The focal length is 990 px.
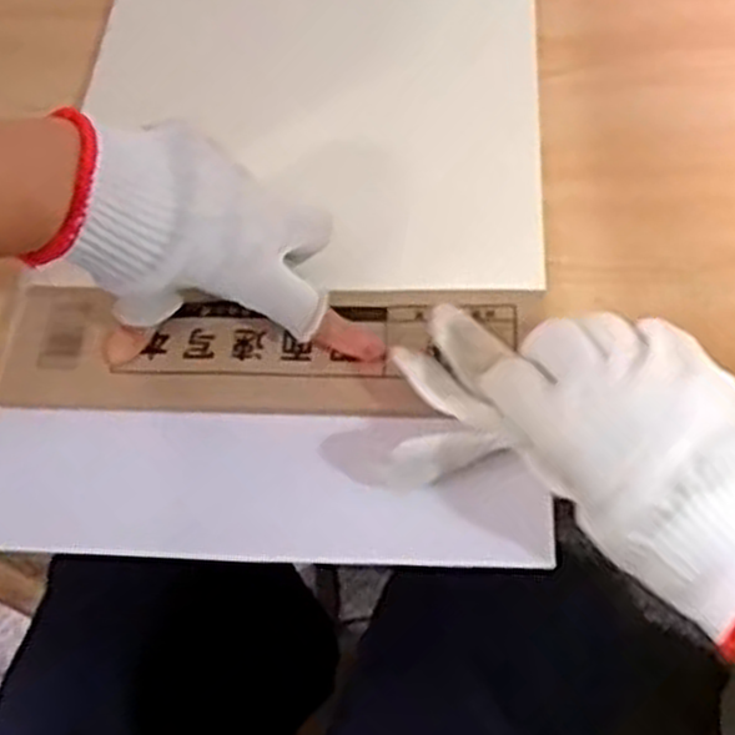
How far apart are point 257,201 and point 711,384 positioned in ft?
0.699

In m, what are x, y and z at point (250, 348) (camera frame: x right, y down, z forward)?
(-0.055, -0.012, 0.484)

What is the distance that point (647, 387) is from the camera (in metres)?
0.385

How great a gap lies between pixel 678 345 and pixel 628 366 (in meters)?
0.028

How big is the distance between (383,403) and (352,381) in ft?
0.059

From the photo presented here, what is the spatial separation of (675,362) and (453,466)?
11.0cm

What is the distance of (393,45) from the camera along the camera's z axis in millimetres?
562

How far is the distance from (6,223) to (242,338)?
148mm

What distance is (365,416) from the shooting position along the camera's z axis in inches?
18.63

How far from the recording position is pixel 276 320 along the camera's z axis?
46.2 centimetres

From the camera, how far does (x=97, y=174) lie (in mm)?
387

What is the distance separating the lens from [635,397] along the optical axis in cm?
38.0

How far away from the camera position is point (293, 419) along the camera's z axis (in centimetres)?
47.4

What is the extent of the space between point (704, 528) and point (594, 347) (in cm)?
7.7

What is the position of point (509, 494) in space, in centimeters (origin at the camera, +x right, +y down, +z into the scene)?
(6.3, 5.3, 45.1)

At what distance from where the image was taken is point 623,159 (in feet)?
1.705

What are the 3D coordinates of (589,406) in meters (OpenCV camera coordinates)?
(0.087, 0.013, 0.391)

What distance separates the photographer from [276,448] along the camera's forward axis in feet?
1.538
